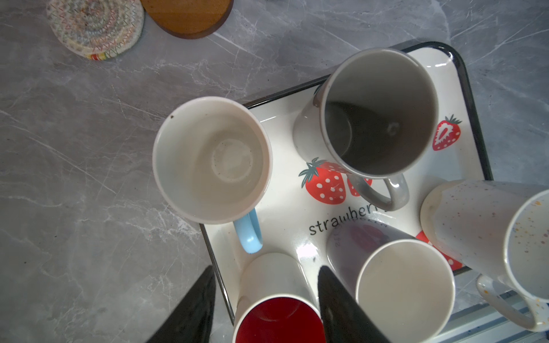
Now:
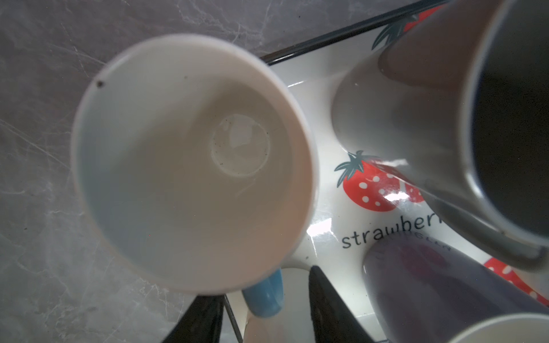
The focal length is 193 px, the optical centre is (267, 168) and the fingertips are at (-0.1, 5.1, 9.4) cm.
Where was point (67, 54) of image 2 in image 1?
[113, 103]
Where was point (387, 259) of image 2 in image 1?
[342, 238]
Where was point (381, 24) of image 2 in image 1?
[317, 84]
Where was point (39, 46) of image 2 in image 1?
[93, 99]
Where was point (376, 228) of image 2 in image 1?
[332, 217]
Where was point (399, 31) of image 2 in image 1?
[322, 85]
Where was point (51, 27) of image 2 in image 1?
[104, 87]
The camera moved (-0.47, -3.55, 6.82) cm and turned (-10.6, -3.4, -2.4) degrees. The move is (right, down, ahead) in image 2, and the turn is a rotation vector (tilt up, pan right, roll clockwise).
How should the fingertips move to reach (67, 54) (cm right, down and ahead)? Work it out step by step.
In image 1: (113, 103)
Lens distortion: small
Corrected for the turn = (113, 103) rotated by (10.6, 3.4, 2.4) degrees = (123, 58)
Disparity in x = 123 - 67 = 56 px
Pixels from centre = 123 - 267 = -144 px
Depth = (focal length × move right - pixels from centre × move ahead) / disparity = (193 × (-0.47) - (-144) × 6.82) / 56 = (-90.71 - (-982.08)) / 56 = 891.37 / 56 = 15.9 cm
Right of the camera ≈ -16.6 cm
Down from the camera ≈ -8.8 cm
Offset = (right, down, depth) - fingertips = (-16.6, -8.8, 15.9) - (-0.1, 5.1, 9.4) = (-16.5, -13.9, 6.5) cm
Would the fingertips close on that exact spot? no
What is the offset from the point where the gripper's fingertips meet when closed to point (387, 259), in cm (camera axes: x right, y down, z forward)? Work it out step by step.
In image 1: (342, 238)
Lens distortion: small
Corrected for the turn = (342, 238) rotated by (10.6, 3.4, 2.4) degrees = (349, 204)
Disparity in y = 204 - 259 = -55 px
Pixels from centre = 204 - 168 = 36 px
Depth = (focal length × move down - pixels from centre × move ahead) / disparity = (193 × (-3.55) - 36 × 6.82) / (-55) = (-685.15 - 245.52) / (-55) = -930.67 / (-55) = 16.9 cm
Right of the camera ≈ 10.6 cm
Down from the camera ≈ 7.5 cm
Offset = (right, down, depth) - fingertips = (10.6, 7.5, 16.9) - (-0.1, 5.1, 9.4) = (10.7, 2.4, 7.5) cm
Would the fingertips close on that exact spot? no
